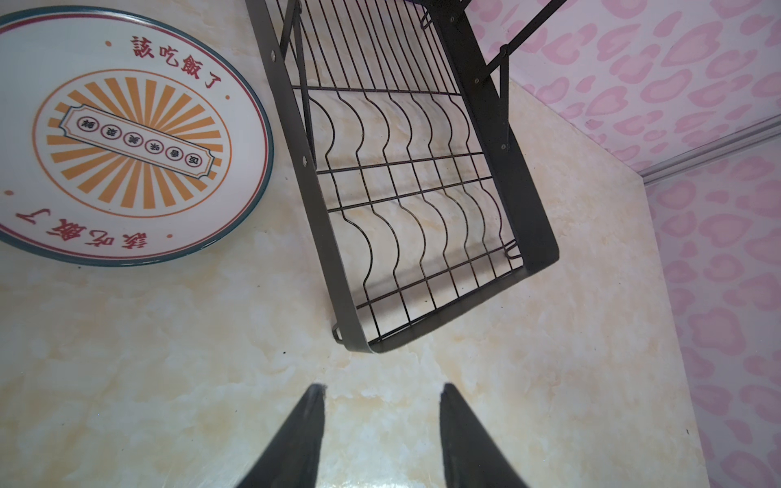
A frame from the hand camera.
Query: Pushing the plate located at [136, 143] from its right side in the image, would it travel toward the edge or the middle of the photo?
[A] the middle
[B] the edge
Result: B
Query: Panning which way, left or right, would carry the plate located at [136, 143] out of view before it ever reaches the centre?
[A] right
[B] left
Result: A
